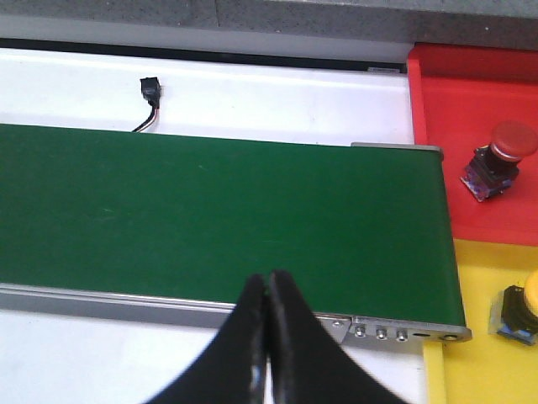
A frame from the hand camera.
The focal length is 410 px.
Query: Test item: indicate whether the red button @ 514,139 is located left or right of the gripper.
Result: right
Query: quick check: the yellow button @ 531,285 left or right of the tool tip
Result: right
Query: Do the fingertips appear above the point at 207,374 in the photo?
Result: yes
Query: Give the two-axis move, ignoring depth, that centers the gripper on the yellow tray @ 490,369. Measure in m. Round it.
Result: 0.17 to the right, then 0.17 down
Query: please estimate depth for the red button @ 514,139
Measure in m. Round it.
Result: 0.35
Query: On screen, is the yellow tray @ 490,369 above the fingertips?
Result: no
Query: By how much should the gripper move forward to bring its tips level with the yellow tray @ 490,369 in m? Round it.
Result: 0.16
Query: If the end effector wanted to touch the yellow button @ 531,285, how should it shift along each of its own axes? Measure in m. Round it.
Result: 0.18 to the right, then 0.09 down, then 0.15 forward
